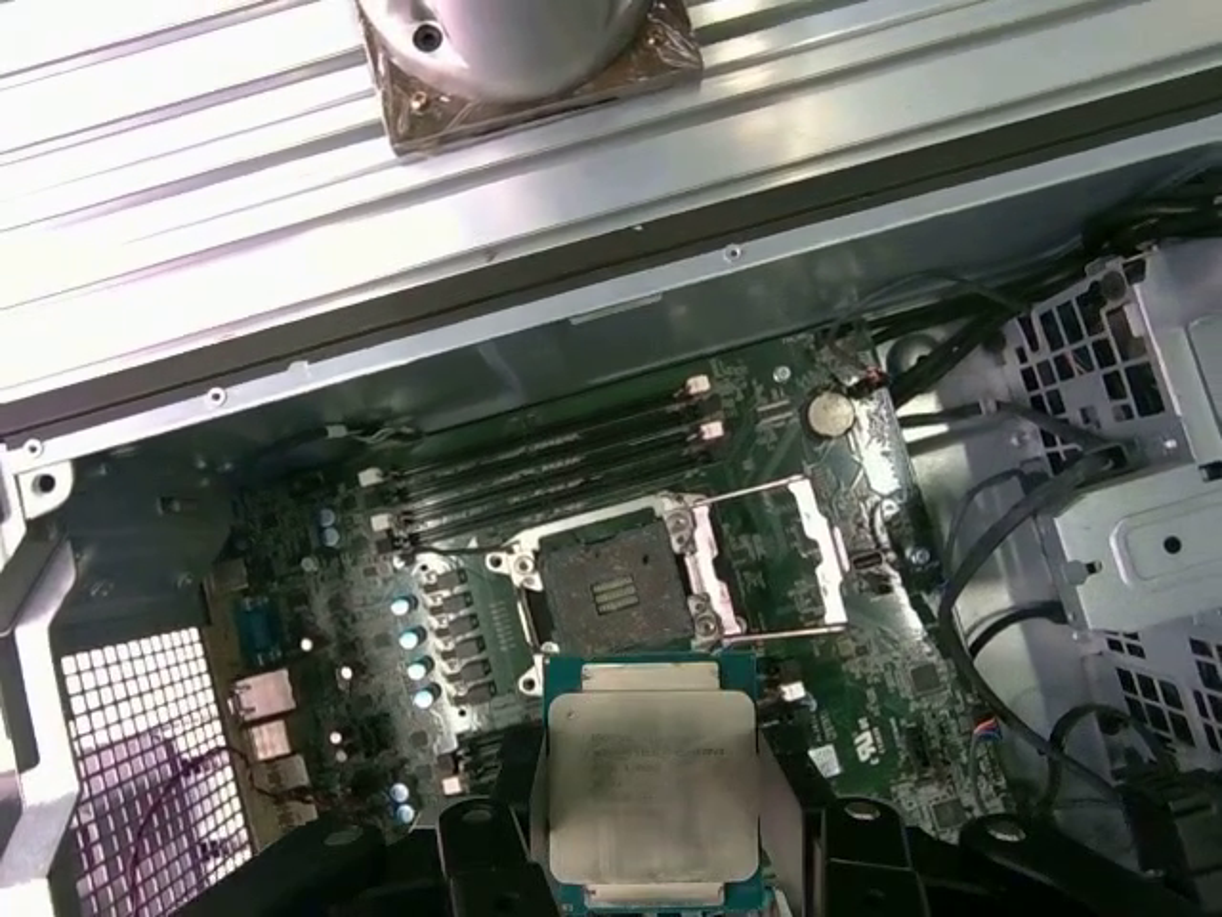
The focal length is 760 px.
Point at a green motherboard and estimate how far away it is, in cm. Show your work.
Position in the image: (384, 593)
Edge pixels: (288, 721), (938, 570)
Apparent size = √((938 − 288)² + (721 − 570)²) = 667 px
True size ≈ 28.7 cm
Distance from the camera = focal length × true size / apparent size = 760 × 28.7 / 667 = 32.7 cm
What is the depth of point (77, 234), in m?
0.374
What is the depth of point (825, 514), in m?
0.336
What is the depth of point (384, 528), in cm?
32.2
